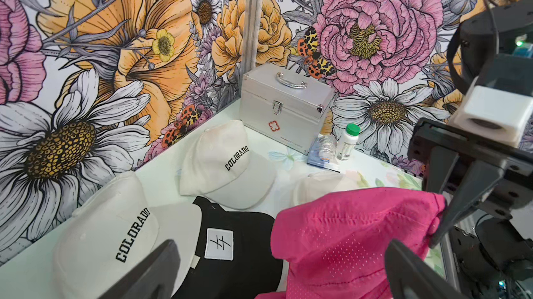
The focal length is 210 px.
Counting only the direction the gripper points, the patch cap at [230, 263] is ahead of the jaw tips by 16.6 centimetres.
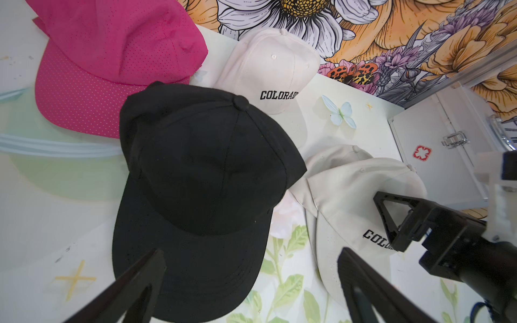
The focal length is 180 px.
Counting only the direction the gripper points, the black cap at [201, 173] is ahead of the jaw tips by 6.7 centimetres.
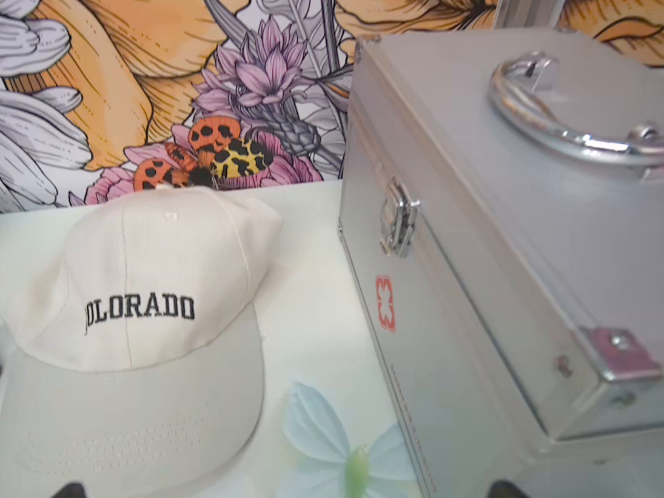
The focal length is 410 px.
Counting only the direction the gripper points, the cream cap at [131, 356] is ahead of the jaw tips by 15.6 centimetres.
